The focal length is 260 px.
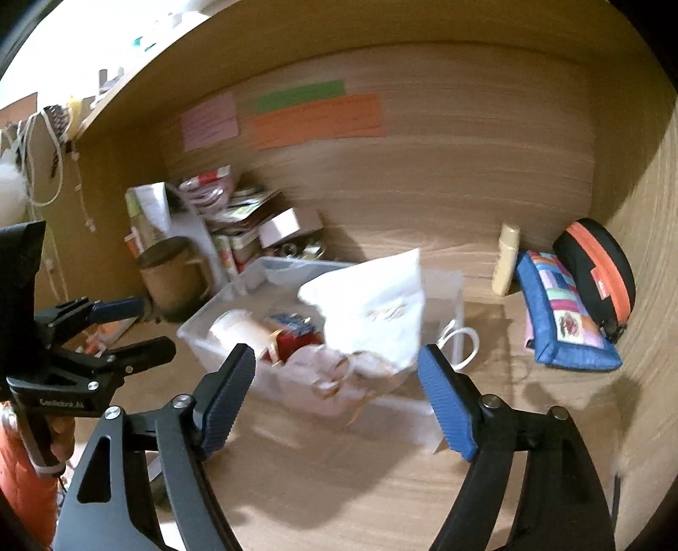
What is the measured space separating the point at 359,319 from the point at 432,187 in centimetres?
23.5

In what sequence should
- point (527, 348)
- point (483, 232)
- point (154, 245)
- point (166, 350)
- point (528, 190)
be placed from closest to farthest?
point (166, 350)
point (527, 348)
point (528, 190)
point (483, 232)
point (154, 245)

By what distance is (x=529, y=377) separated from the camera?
0.205 m

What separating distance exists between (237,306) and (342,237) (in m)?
0.197

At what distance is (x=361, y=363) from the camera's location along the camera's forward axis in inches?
7.69

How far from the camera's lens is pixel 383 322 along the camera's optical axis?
0.191m

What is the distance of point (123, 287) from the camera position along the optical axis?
0.391 meters

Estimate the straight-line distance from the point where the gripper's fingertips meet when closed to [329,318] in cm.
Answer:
10.7

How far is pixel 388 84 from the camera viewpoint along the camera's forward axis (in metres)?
0.266

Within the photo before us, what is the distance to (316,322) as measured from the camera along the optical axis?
13.16 inches

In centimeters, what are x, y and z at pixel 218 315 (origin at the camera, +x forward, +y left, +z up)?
(28.0, 13.3, -3.9)

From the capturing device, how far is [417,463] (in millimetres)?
166

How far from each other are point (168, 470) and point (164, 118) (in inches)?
24.14

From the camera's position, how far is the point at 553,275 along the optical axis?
0.754ft

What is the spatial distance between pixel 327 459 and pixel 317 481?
0.87 inches

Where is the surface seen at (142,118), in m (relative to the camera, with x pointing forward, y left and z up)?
(0.329, 0.373, 0.317)

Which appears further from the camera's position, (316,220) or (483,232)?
(316,220)

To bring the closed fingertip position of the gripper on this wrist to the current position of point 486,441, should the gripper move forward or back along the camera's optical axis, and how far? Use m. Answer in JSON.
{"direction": "back", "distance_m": 0.076}

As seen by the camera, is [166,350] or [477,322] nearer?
[166,350]

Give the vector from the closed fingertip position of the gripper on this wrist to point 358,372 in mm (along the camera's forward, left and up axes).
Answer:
(69, -18, -35)

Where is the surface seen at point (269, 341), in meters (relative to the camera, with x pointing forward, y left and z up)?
(0.234, 0.060, -0.056)

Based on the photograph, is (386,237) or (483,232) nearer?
(483,232)

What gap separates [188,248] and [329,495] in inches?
14.41

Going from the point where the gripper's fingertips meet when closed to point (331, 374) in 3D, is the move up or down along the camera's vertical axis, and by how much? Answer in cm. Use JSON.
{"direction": "down", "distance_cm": 2.9}

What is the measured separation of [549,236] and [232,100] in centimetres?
54.4

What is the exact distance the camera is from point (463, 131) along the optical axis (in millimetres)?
267

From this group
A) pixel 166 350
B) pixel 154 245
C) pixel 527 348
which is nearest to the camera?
pixel 166 350
